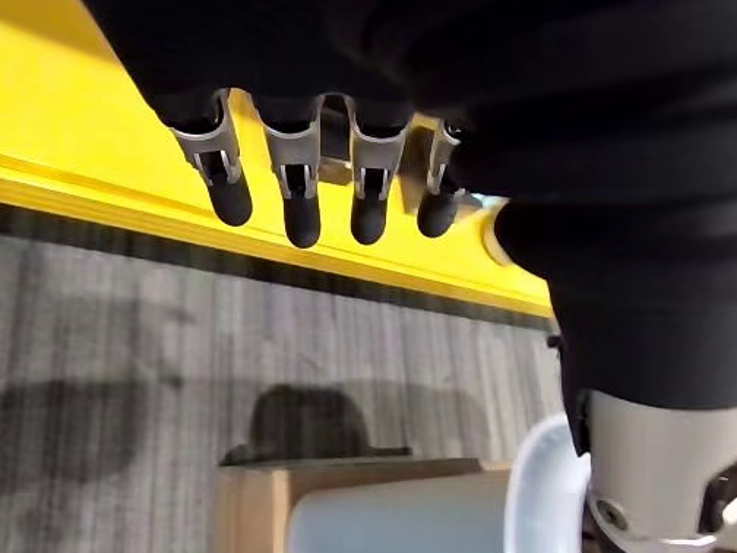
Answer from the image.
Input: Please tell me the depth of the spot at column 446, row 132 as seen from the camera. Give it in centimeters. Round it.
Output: About 12 centimeters.
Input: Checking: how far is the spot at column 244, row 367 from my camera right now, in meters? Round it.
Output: 0.61 meters from the camera.
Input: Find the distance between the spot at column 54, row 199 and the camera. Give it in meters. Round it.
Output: Estimated at 0.40 meters.
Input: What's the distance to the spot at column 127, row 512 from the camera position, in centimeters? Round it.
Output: Estimated at 49 centimeters.
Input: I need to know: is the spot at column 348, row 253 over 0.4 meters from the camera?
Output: Yes
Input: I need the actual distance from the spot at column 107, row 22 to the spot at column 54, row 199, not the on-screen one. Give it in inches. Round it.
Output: I'd say 16 inches.
